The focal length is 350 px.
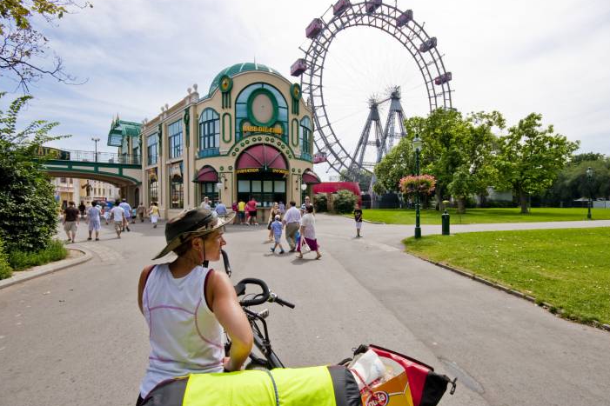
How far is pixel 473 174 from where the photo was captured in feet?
115

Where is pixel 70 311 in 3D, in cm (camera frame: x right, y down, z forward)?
(-379, 176, 569)

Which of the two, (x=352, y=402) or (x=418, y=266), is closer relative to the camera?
(x=352, y=402)

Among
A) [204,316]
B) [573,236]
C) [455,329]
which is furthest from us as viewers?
[573,236]

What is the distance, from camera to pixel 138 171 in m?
39.7

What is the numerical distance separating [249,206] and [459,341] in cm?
1966

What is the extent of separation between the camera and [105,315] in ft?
18.0

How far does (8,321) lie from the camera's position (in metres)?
5.24

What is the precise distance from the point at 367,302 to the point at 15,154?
9881mm

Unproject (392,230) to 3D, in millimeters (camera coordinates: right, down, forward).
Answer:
(4642, 1465, 18349)

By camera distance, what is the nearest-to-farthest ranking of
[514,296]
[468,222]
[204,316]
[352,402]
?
1. [352,402]
2. [204,316]
3. [514,296]
4. [468,222]

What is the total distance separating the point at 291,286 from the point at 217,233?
546 centimetres

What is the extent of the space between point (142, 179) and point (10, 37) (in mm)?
34990

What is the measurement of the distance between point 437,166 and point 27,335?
120ft

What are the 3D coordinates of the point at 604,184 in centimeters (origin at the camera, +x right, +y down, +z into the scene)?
(4932, -302, 5692)

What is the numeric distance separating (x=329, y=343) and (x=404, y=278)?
4.24 metres

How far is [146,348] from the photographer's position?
4.21 m

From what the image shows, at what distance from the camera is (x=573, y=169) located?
61633mm

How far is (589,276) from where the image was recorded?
24.4 ft

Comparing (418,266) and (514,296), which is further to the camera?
(418,266)

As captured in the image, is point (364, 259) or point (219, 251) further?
point (364, 259)

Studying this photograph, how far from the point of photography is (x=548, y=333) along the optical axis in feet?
15.5

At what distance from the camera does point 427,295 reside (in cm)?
664
